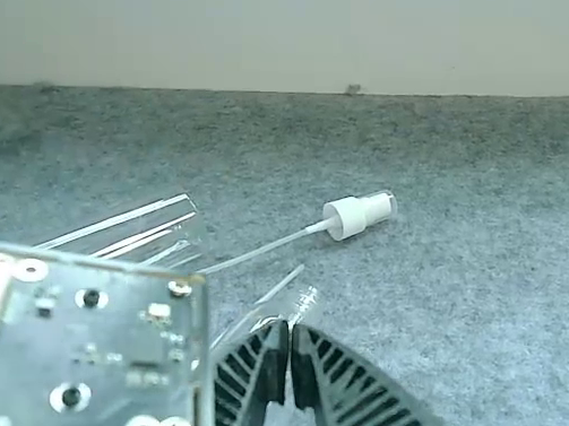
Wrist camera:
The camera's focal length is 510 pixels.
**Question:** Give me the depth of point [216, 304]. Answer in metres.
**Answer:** Roughly 0.264 m from the viewpoint.

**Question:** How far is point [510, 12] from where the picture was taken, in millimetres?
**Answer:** 389 mm, roughly.

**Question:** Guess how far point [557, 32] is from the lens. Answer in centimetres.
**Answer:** It's about 39.2 cm away.

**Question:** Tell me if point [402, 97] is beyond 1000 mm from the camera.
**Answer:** No.

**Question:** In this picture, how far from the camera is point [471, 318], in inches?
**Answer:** It's 9.7 in away.

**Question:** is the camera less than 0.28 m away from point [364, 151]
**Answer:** No.

